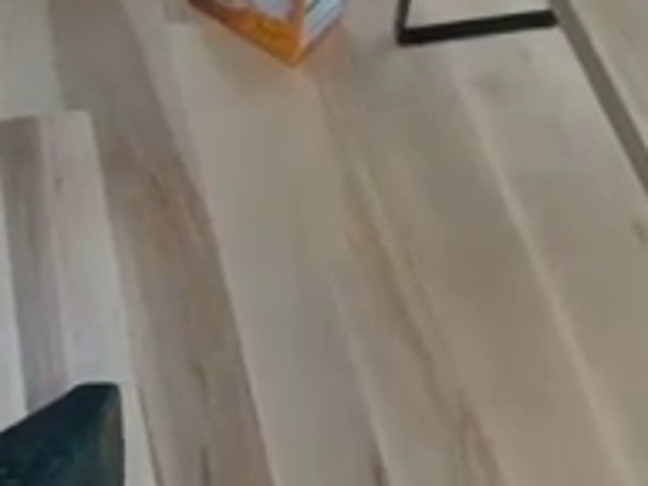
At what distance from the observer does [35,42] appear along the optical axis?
0.54 m

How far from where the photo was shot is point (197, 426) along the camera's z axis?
16.97 inches

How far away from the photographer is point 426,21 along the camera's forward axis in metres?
0.57

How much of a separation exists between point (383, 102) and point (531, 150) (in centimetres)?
7.5

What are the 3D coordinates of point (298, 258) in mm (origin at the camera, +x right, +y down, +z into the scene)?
(-11, 7, 479)

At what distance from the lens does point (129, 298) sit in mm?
461

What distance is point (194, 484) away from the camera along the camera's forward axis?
417mm

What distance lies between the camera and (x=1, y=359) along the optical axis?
440 millimetres

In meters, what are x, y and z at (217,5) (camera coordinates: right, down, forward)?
(-0.054, -0.119, 0.548)

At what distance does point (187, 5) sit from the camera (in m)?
0.56

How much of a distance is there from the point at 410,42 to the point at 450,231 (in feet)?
0.38

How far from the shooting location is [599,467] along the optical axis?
43.7 centimetres

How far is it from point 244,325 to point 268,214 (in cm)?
5.9

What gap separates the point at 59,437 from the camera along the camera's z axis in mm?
91

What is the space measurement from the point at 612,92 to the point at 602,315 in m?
0.15

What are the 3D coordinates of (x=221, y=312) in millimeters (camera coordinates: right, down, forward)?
(-44, 29, 462)
